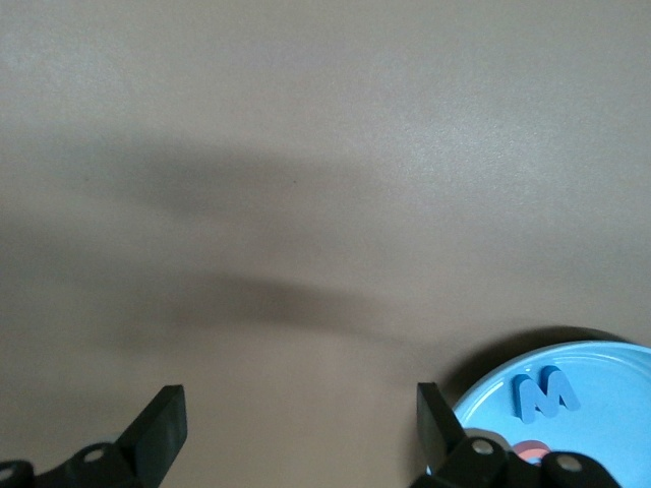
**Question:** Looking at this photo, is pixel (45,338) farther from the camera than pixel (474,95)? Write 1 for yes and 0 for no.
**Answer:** 1

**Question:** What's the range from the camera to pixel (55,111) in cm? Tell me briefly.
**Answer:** 23.0 centimeters, roughly.

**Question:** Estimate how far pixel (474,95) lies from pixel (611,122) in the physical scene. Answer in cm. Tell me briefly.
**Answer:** It's about 8.1 centimeters.

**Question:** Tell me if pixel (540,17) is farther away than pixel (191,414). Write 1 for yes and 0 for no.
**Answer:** 0

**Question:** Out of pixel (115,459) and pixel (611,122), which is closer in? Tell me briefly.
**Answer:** That's pixel (115,459).

